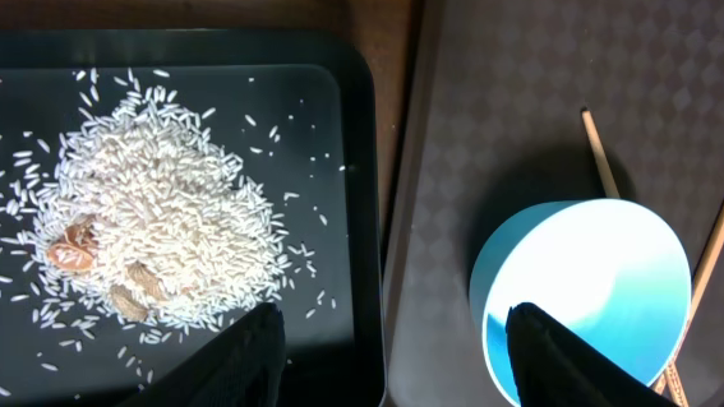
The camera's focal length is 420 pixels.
Is 30 centimetres more than the distance from the fingertips to the black tray located at 304,66?
Yes
Is 13 centimetres more than the distance from the fingertips to the light-blue bowl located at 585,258?
No
